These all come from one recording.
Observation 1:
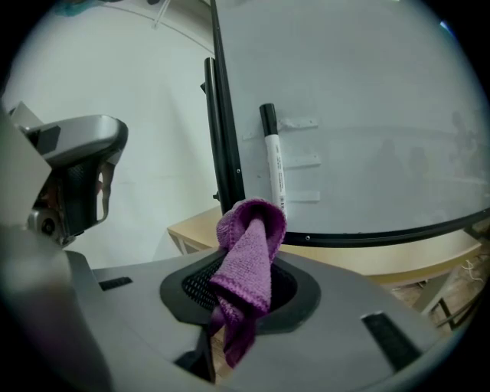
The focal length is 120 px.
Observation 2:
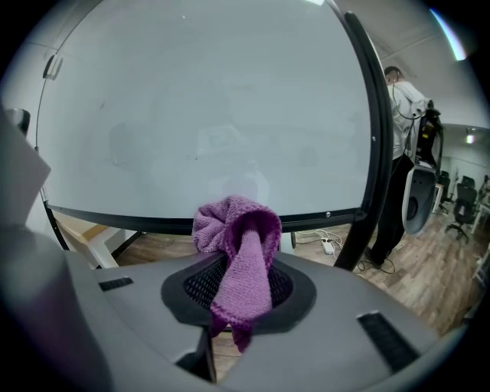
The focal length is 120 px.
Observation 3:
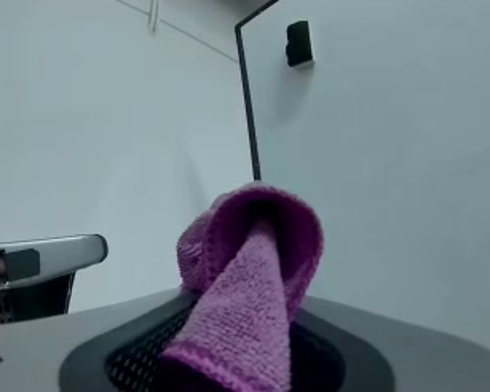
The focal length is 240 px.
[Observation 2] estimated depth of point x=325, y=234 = 111.7 cm
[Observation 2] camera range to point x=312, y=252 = 90.9 cm
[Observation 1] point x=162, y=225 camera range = 43.2 cm
